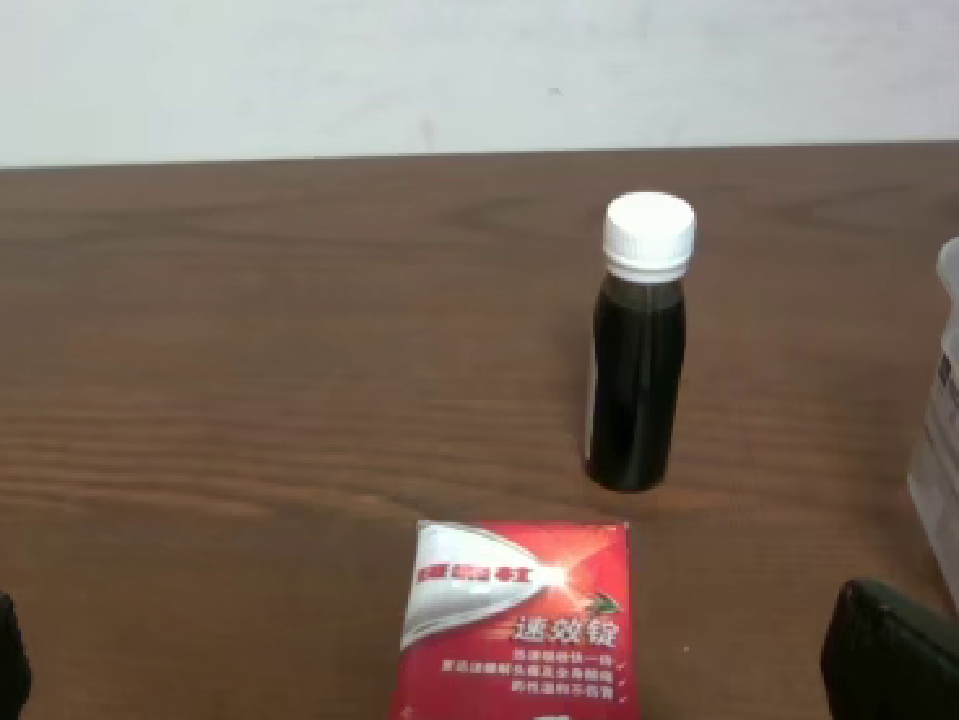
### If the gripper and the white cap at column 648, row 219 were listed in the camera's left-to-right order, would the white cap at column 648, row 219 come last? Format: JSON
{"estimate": "yes"}

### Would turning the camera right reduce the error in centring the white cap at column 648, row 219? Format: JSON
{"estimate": "yes"}

